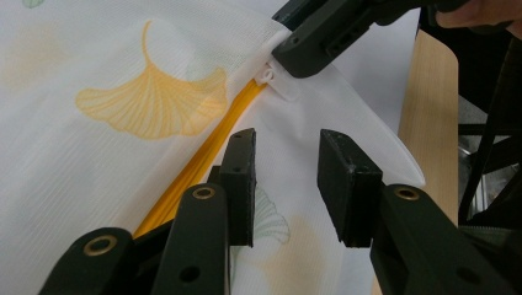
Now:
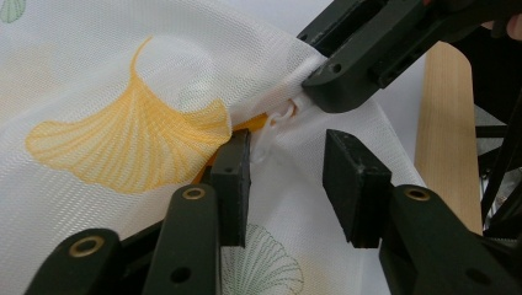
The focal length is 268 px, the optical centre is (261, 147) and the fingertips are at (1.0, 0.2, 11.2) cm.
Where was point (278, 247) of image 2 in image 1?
[271, 206]
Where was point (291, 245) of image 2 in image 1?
[282, 205]
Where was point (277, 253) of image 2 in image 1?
[269, 211]
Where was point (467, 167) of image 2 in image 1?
[447, 151]
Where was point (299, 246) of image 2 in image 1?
[290, 207]
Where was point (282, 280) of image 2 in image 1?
[271, 232]
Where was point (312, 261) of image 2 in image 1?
[299, 220]
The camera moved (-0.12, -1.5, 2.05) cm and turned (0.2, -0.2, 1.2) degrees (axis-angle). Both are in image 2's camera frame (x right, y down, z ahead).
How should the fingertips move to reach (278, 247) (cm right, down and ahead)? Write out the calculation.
Same point in image 1: (271, 206)
Lens distortion: small
With the camera's turn undone = (271, 206) rotated by (-0.2, 0.2, -1.2) degrees = (273, 207)
Parallax in y = 207 - 247 = -40 px
Pixels from centre = 207 - 147 = 60 px
Depth = (focal length × move down - pixels from centre × move ahead) / parallax = (268 × (-1.5) - 60 × 2.05) / (-40) = (-402 - 123) / (-40) = -525 / (-40) = 13.1 cm
Right of the camera = (x - centre x) × depth / focal length = (278 - 261) × 13.1 / 268 = 0.8 cm
Down from the camera = (y - centre y) × depth / focal length = (247 - 147) × 13.1 / 268 = 4.9 cm
Offset = (right, down, depth) - fingertips = (0.8, 4.9, 13.1) - (1.0, 0.2, 11.2) = (-0.2, 4.7, 1.9) cm
Between the fingers? no
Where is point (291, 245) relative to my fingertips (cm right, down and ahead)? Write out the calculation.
Same point in image 1: (282, 205)
Lens distortion: small
With the camera's turn undone = (282, 205) rotated by (-0.2, 0.2, -1.2) degrees = (284, 206)
Parallax in y = 206 - 245 = -39 px
Pixels from centre = 206 - 147 = 59 px
Depth = (focal length × move down - pixels from centre × move ahead) / parallax = (268 × (-1.5) - 59 × 2.05) / (-39) = (-402 - 120.95) / (-39) = -522.95 / (-39) = 13.4 cm
Right of the camera = (x - centre x) × depth / focal length = (291 - 261) × 13.4 / 268 = 1.5 cm
Down from the camera = (y - centre y) × depth / focal length = (245 - 147) × 13.4 / 268 = 4.9 cm
Offset = (right, down, depth) - fingertips = (1.5, 4.9, 13.4) - (1.0, 0.2, 11.2) = (0.5, 4.7, 2.2) cm
Between the fingers? no
